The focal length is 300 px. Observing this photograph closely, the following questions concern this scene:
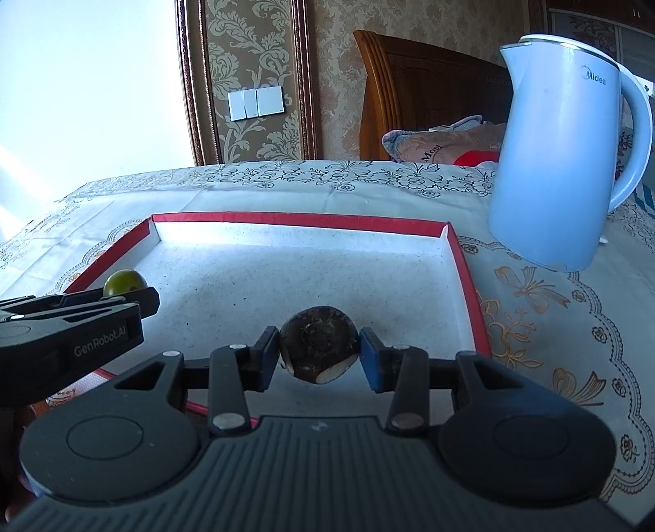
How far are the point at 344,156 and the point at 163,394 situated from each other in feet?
3.901

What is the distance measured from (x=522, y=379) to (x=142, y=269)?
32.2 centimetres

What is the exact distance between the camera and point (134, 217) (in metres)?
0.399

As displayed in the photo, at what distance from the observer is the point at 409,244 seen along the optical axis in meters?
0.265

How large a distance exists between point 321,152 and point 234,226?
0.874 m

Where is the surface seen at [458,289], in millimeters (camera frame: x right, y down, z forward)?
(103, 23, 209)

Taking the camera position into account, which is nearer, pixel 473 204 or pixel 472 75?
pixel 473 204

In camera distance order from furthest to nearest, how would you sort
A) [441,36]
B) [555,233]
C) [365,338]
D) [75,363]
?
[441,36], [555,233], [365,338], [75,363]

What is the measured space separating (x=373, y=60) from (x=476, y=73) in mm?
789

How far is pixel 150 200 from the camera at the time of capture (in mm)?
445

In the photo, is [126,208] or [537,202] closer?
[537,202]

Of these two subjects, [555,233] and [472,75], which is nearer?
[555,233]

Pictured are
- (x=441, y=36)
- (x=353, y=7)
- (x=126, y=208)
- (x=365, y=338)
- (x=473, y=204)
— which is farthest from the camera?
(x=441, y=36)

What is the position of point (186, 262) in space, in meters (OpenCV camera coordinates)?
(-0.132, 0.003, 0.285)

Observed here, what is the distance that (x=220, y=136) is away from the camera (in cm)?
82.3

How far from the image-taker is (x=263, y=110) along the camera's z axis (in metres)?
0.853

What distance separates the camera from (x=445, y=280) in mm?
236

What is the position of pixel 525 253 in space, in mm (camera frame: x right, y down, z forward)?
(212, -5, 262)

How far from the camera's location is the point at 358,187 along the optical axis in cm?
42.0

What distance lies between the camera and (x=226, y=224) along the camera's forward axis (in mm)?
297

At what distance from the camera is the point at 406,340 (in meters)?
0.193

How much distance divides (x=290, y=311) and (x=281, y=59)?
0.885m

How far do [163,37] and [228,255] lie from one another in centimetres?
78.0
